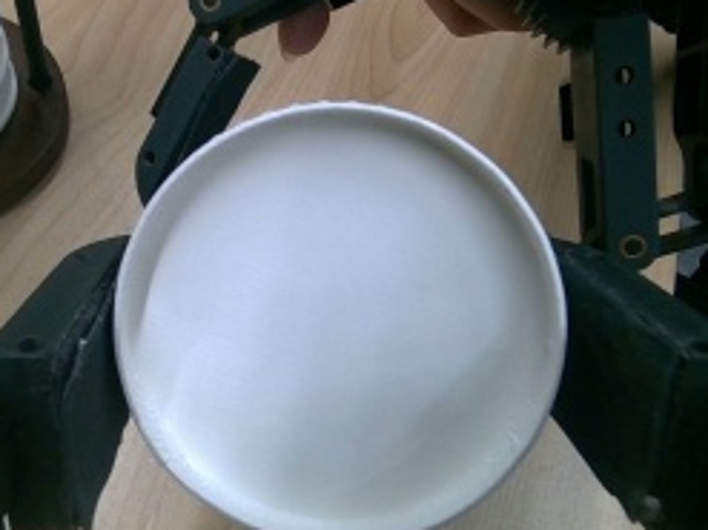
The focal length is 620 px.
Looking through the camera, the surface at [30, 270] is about 18.8 centimetres away.
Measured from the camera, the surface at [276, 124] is 7.7 centimetres away.
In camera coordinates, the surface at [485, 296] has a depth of 8.2 centimetres.
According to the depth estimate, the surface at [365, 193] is 8.0 centimetres from the camera.
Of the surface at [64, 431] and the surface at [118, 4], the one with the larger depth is the surface at [118, 4].
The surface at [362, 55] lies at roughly 27.7 centimetres from the camera.
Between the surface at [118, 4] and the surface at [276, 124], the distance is 22.6 centimetres.
